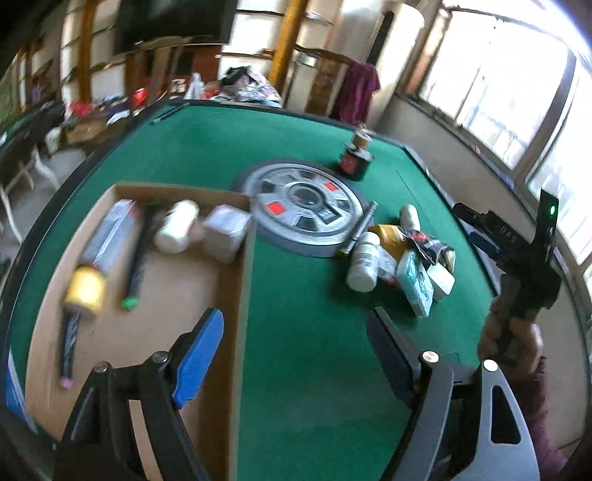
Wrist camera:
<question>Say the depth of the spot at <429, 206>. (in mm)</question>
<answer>The camera is 458 mm from the spot at <429, 206>.</answer>
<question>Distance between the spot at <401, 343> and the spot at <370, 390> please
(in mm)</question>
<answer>Estimated: 154 mm.</answer>
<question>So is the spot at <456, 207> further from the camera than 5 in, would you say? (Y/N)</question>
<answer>Y.</answer>
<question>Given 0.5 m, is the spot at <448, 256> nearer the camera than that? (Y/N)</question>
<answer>Y.</answer>
